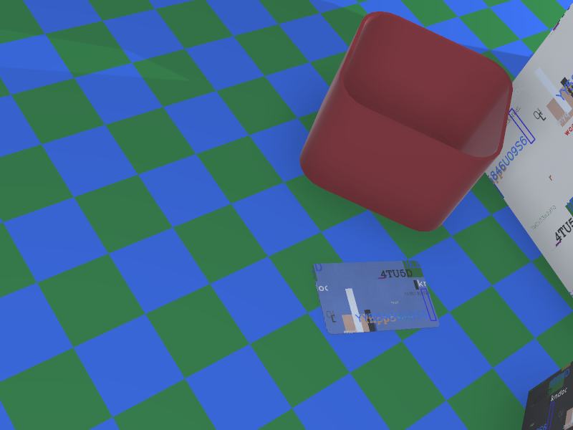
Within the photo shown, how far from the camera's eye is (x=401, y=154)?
0.517 metres

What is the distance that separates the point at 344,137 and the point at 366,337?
139mm

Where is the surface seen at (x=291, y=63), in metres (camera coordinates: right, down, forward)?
(0.004, -0.129, 0.636)

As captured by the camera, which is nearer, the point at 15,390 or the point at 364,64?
the point at 15,390

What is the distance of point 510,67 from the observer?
28.46 inches

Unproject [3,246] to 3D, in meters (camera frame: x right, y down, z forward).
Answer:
(-0.176, 0.020, 0.466)

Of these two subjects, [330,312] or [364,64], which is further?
[364,64]

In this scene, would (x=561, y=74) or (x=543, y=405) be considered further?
(x=561, y=74)

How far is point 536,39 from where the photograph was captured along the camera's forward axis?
2.504ft

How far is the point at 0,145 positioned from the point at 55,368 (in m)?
0.166

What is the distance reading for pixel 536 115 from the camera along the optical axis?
568 mm

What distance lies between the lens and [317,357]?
0.486 m

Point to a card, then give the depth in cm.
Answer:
(374, 297), 52.5 cm

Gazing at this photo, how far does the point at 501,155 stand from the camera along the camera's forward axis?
1.997ft

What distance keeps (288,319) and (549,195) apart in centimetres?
23.2

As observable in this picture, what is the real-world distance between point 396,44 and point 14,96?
0.944ft

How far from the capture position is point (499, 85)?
572 millimetres

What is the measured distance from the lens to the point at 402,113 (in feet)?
2.075
